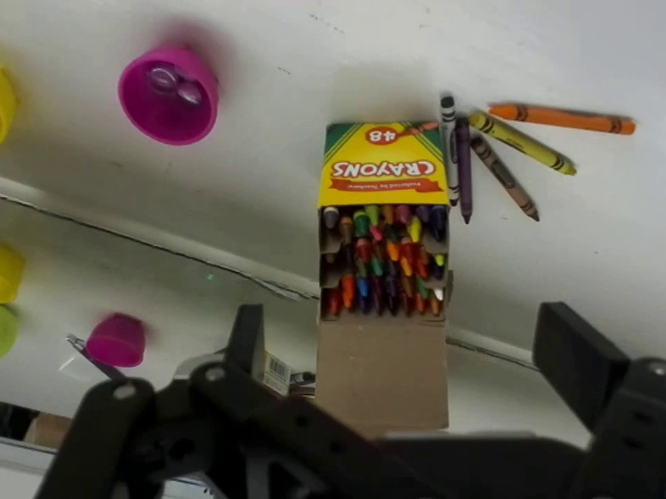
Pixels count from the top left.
Input: At what distance from the camera does the yellow crayon at (414,229) appear in centimeters? Tell me briefly.
Output: The yellow crayon at (414,229) sits 28.3 centimetres from the camera.
Input: Verify: the spot at pixel (553,86) has smaller depth from the camera than the spot at pixel (249,329).
Output: no
Input: What's the distance from my viewpoint to the box at (383,154) in centimeters? Answer in a sentence.
Output: As far as I can tell, the box at (383,154) is 31.5 centimetres from the camera.
Input: The box at (383,154) to the spot at pixel (613,87), how far in centimeters? Answer in a sentence.
Output: Taking depth into account, the box at (383,154) and the spot at pixel (613,87) are 14.2 centimetres apart.
Input: How far does the spot at pixel (613,87) lie from the point of view of this shot in centimeters? Tell me briefly.
Output: The spot at pixel (613,87) sits 31.6 centimetres from the camera.
Input: If I'm looking through this camera, how far away is the spot at pixel (380,243) in centimeters? Answer in a sentence.
Output: As far as I can tell, the spot at pixel (380,243) is 28.9 centimetres from the camera.
Input: What depth would a depth sensor at the camera report for the spot at pixel (566,27) in centimeters? Tell me briefly.
Output: The depth of the spot at pixel (566,27) is 29.2 centimetres.
Input: Tell me how far into the scene the spot at pixel (360,199) sits, measured from the camera. I need it in centimeters. Use a full sentence.
Output: The camera's distance to the spot at pixel (360,199) comes out to 28.7 centimetres.
